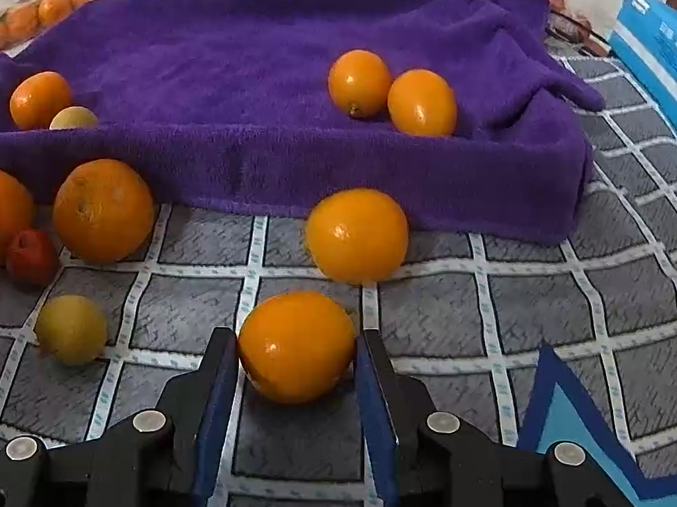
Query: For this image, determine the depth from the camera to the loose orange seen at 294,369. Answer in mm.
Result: 106 mm
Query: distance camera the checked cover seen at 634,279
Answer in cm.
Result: 12.9 cm
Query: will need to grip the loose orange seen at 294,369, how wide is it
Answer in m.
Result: 0.032 m
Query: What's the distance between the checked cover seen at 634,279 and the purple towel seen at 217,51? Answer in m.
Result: 0.275 m
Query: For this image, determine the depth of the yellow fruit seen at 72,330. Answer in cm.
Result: 12.2 cm
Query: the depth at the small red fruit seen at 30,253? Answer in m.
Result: 0.147 m
